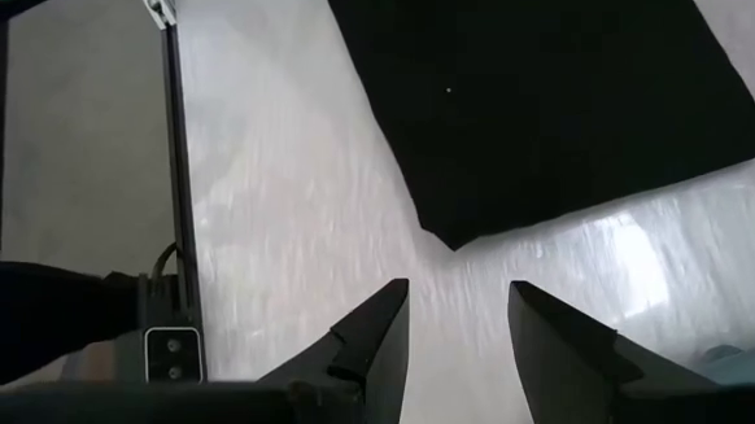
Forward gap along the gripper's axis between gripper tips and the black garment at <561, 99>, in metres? Roughly 0.194 metres ahead of the tips.
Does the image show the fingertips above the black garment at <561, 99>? No.
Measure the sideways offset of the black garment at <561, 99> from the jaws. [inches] Approximately 3.3 inches right.
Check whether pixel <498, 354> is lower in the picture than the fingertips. Yes.
